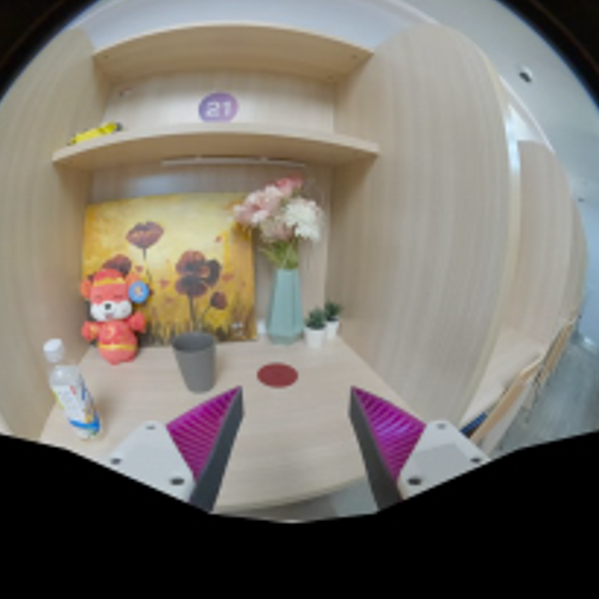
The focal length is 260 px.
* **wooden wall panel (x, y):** [448, 229]
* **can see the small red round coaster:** yes
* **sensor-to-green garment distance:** not in view
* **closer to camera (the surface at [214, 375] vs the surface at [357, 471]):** the surface at [357, 471]
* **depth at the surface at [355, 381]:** 0.54 m
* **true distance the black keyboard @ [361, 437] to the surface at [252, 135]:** not in frame
